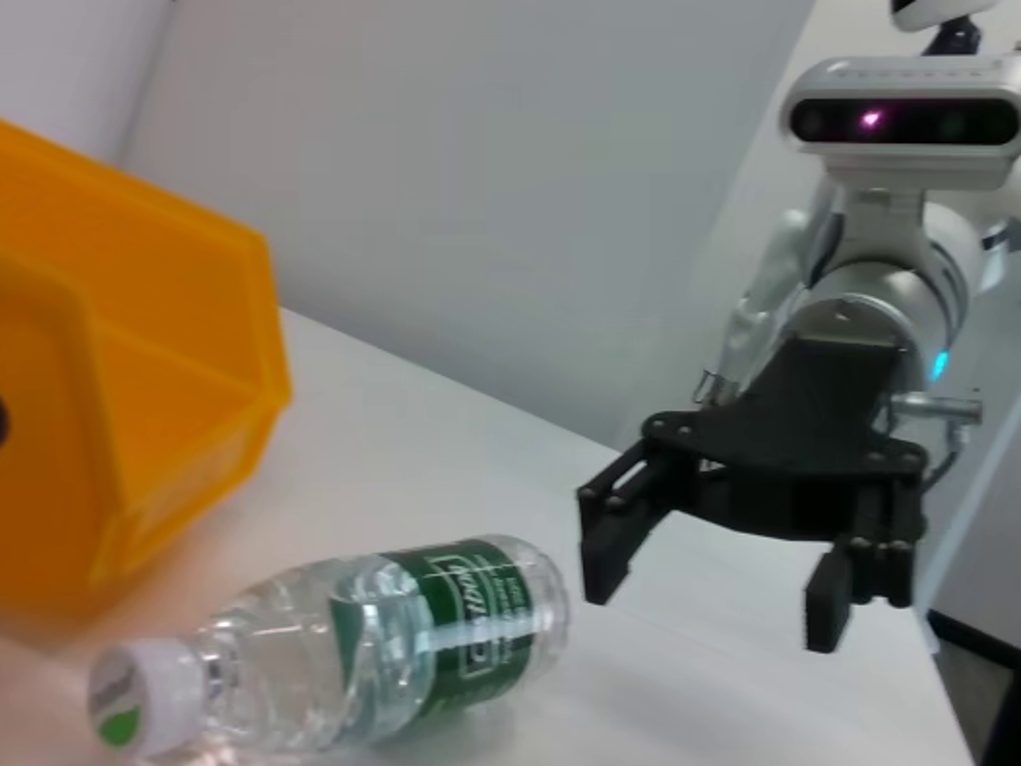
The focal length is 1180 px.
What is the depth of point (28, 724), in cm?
35.4
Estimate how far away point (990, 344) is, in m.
2.047
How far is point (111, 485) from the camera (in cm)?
36.5
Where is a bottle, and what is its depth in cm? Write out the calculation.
Location: (349, 648)
Edges: (312, 565), (343, 744)
Size in the image = sqrt((343 - 312)**2 + (744 - 565)**2) = 182 px
Physical size ~ 5.7 cm
Distance = focal length * physical size / size in the image = 1180 * 5.7 / 182 = 37.0 cm
